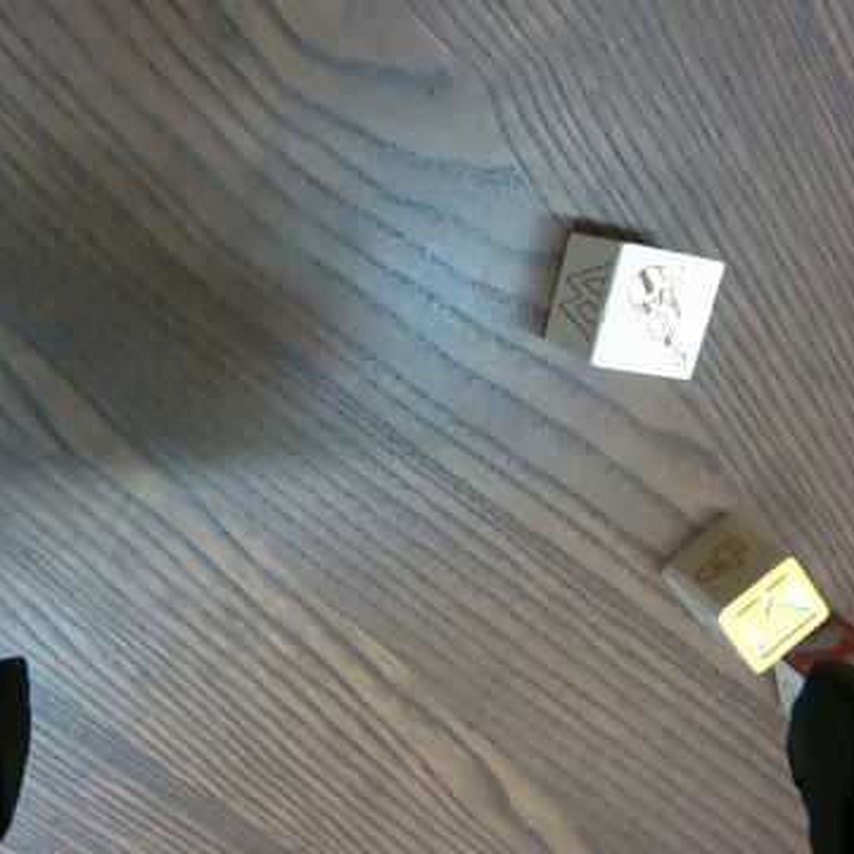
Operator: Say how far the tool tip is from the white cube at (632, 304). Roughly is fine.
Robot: 13cm.
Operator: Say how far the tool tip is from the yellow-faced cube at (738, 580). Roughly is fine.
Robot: 17cm.
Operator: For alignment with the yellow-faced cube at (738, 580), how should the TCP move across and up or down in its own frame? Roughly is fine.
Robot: 11cm to the right; 7cm down.
